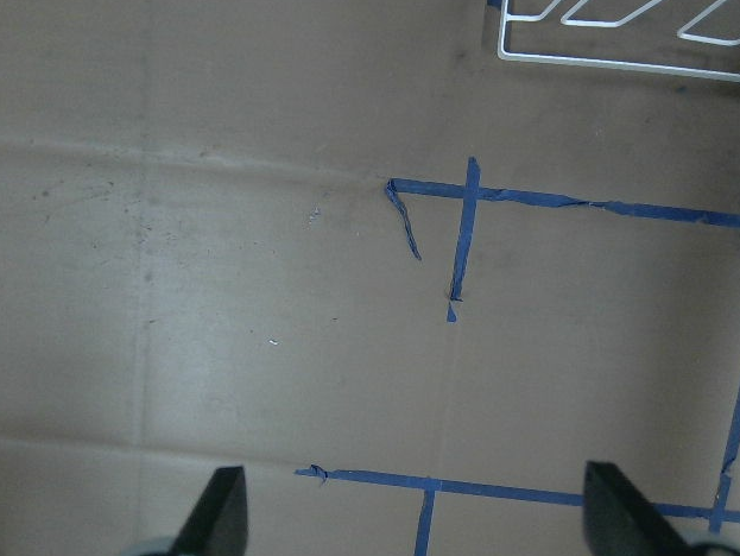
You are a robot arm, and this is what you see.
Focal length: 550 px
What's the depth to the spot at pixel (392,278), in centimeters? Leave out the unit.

43.7

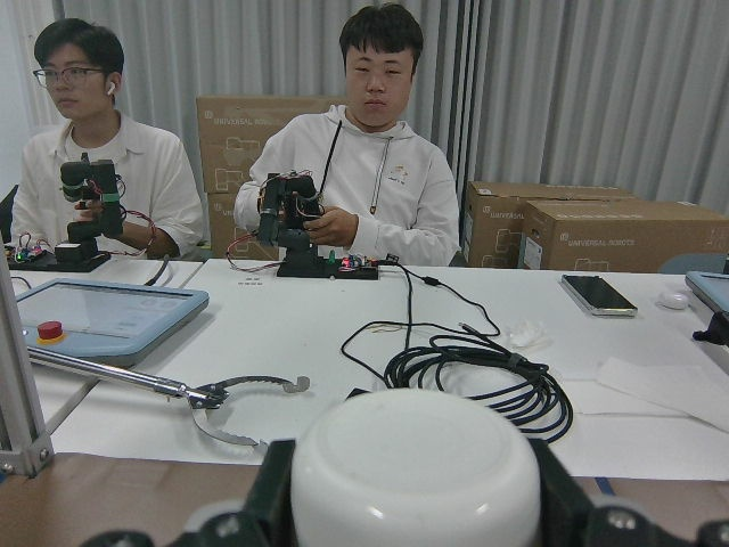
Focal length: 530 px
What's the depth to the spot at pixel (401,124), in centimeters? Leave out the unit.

141.0

